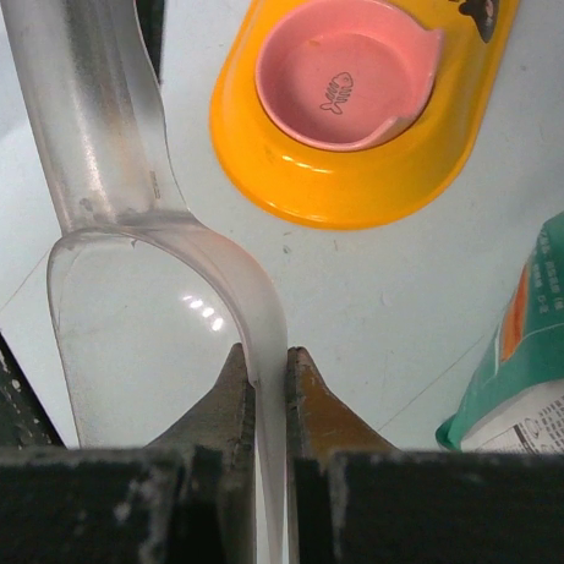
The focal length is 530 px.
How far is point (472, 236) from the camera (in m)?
0.388
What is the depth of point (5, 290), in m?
0.408
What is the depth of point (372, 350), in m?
0.372
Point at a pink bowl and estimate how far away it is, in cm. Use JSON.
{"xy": [348, 61], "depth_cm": 41.1}
